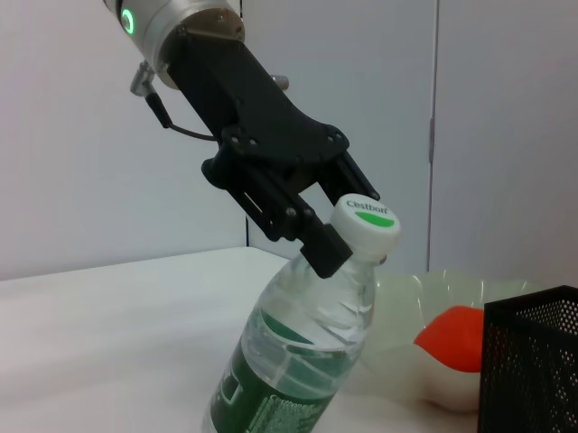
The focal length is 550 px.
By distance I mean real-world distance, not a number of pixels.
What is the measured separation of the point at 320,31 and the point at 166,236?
391mm

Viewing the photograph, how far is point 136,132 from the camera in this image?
0.822m

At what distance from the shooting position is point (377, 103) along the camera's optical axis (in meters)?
0.649

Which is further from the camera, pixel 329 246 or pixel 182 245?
pixel 182 245

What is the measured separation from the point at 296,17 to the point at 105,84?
0.289 meters

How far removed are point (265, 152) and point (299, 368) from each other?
106mm

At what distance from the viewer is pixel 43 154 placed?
0.762 metres

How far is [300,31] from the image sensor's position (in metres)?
0.759

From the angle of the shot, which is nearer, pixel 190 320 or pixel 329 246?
pixel 329 246

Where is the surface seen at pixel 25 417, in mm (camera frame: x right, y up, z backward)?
(-191, -142, -392)

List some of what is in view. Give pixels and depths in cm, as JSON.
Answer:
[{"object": "orange", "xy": [455, 336], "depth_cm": 38.5}]

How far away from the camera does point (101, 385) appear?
1.449ft

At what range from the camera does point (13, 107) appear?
734mm

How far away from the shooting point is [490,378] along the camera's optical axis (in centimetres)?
29.2

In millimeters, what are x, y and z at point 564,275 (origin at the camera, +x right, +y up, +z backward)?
(234, -50, -482)

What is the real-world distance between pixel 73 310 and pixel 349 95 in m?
0.415

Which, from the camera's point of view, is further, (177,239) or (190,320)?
(177,239)

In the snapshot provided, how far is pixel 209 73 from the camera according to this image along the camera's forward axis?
286mm
